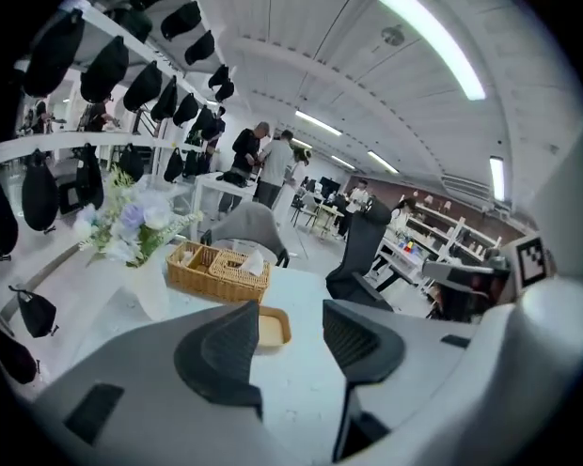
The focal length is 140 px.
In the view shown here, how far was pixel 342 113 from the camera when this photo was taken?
2.621 m

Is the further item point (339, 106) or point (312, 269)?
point (339, 106)

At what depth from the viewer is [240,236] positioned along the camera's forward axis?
95.5 centimetres

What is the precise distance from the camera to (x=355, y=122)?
2.756m

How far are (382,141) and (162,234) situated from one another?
449.7 centimetres

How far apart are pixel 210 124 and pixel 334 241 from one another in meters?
3.284

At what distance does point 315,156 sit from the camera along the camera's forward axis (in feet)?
16.058

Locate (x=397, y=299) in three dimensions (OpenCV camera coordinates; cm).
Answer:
(180.3, 114.4, 196.9)

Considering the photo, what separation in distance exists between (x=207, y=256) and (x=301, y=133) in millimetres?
5803

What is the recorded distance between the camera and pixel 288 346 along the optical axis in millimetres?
337

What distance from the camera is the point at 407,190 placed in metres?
3.878

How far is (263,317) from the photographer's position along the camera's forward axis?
0.393 metres

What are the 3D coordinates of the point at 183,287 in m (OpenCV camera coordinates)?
(-0.335, 0.169, 0.367)

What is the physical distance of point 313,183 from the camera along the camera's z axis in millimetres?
4967

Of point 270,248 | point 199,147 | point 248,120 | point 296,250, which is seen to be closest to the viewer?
point 270,248

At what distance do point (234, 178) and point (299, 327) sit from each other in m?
1.543

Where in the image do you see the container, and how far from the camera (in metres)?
(273, 325), 0.377 metres

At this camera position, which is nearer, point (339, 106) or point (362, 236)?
point (362, 236)
